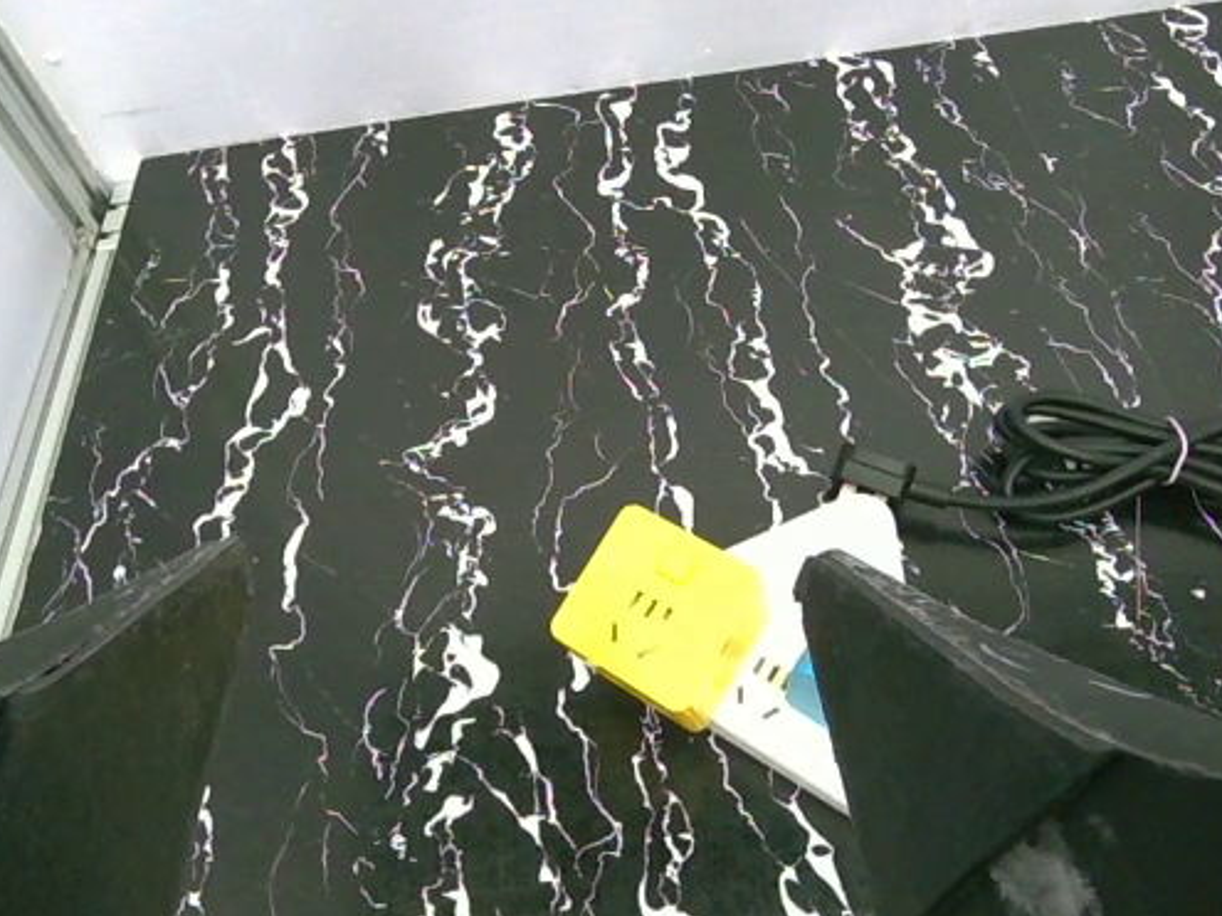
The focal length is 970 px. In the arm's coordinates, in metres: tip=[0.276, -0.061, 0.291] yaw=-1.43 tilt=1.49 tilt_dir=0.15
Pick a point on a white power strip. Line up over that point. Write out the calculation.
White power strip: pixel (759, 717)
Going straight down, the gripper lands at: (629, 899)
Error right in the image: about 0.056 m
Error up in the image: about 0.060 m
Image right, in the arm's axes = (cos(yaw), sin(yaw)) = (cos(-1.43), sin(-1.43)) = (0.140, -0.990)
Image up, in the arm's axes = (-sin(yaw), cos(yaw)) = (0.990, 0.140)
Move = error right * image right + error up * image up = 0.056 * (0.140, -0.990) + 0.060 * (0.990, 0.140) = (0.067, -0.047) m
New position = tip + move = (0.276, -0.061) + (0.067, -0.047) = (0.343, -0.108) m
Length of the move = sqrt(0.067^2 + (-0.047)^2) = 0.082 m
Already lined up (within 0.02 m)? 0.082 >= 0.02, so no
